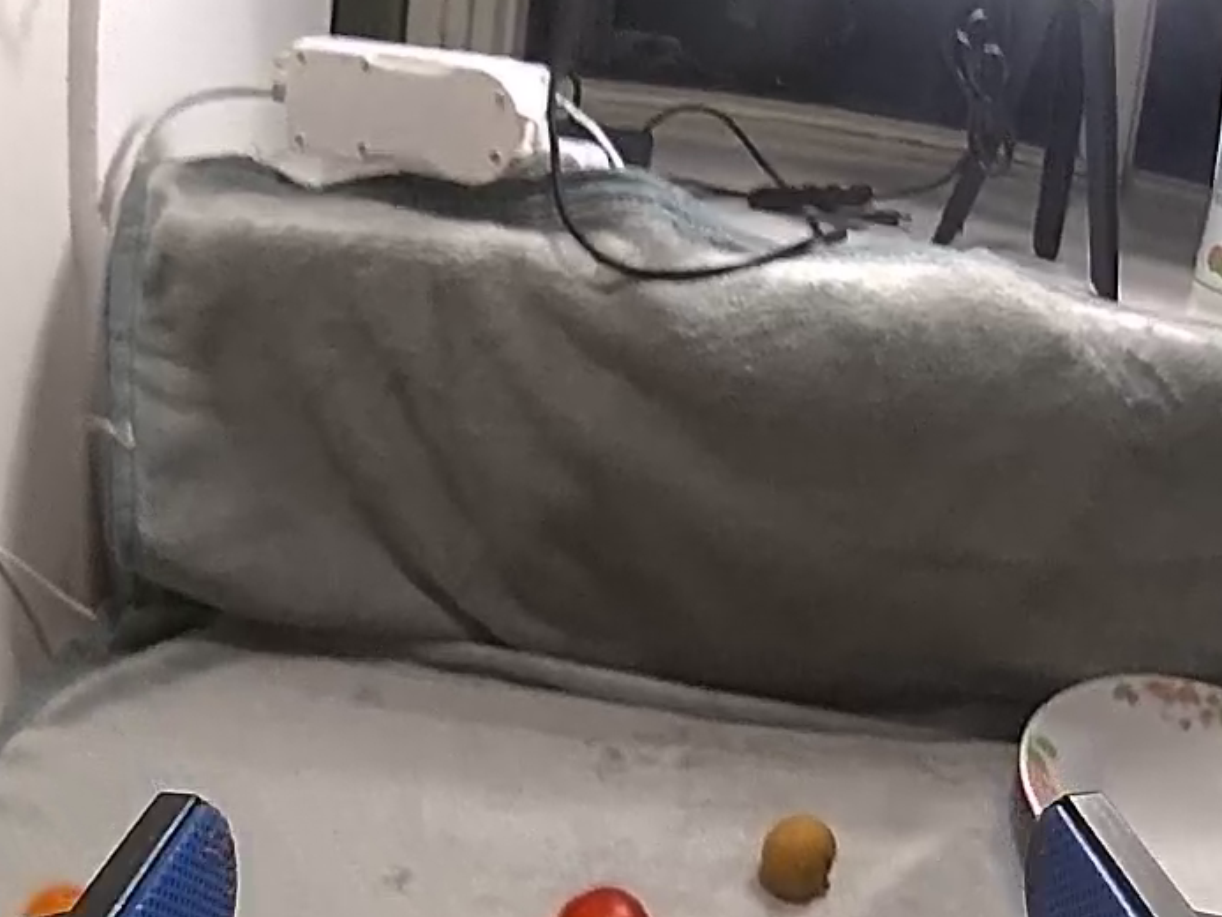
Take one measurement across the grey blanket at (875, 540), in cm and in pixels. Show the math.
True size ~ 20.6 cm
Opposite edges: (854, 705), (913, 245)
Size in pixels = sqrt((913 - 854)**2 + (705 - 245)**2) = 464 px
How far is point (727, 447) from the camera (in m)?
0.430
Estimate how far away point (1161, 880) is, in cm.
9.1
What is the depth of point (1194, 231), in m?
1.004
